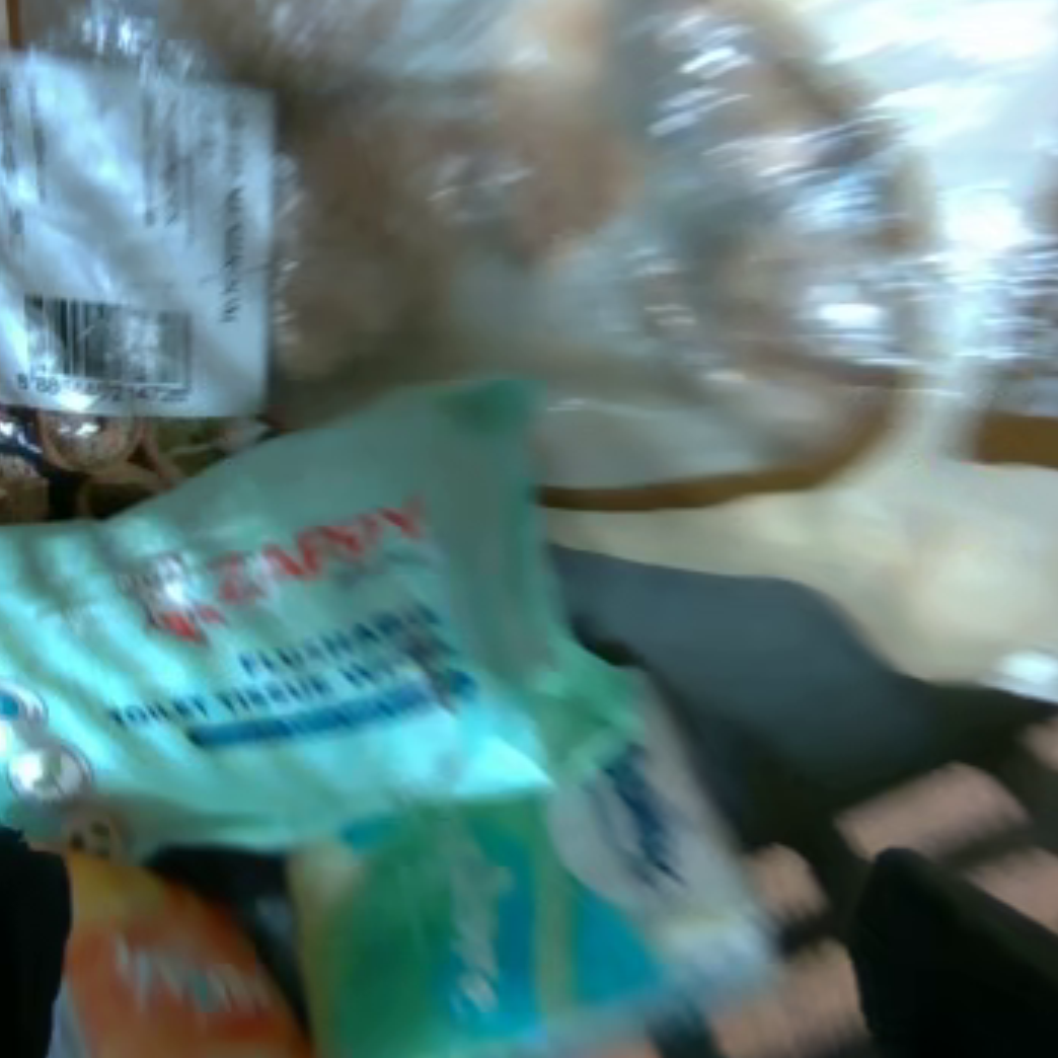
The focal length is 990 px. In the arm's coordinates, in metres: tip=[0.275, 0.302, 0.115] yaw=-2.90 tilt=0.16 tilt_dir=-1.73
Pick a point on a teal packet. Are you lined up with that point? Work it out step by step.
Teal packet: pixel (262, 661)
Where the gripper would land: (426, 657)
Offset right in the picture ~ -0.025 m
Offset up in the picture ~ -0.001 m
Picture right, in the arm's axes = (cos(yaw), sin(yaw)) = (cos(-2.90), sin(-2.90)) = (-0.971, -0.239)
Picture up, in the arm's axes = (-sin(yaw), cos(yaw)) = (0.239, -0.971)
Move = offset right * picture right + offset up * picture up = -0.025 * (-0.971, -0.239) + (-0.001) * (0.239, -0.971) = (0.024, 0.007) m
Goal = tip + move = (0.275, 0.302) + (0.024, 0.007) = (0.299, 0.309) m
Length of the move = sqrt(0.024**2 + 0.007**2) = 0.025 m
Lined up (within 0.02 m)? 0.025 >= 0.02, so no
